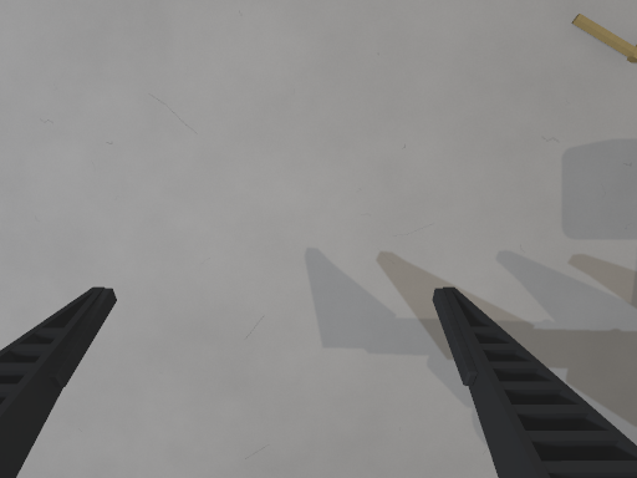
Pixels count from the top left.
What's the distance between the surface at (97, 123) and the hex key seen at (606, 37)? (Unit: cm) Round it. Approx. 25 cm
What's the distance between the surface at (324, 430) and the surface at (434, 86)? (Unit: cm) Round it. Approx. 19 cm
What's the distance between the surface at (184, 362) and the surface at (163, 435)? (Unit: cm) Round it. Approx. 5 cm
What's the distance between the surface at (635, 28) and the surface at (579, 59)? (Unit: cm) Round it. Approx. 3 cm
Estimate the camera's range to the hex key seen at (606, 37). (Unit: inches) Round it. Approx. 7 in
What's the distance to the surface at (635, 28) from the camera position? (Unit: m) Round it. Approx. 0.17 m
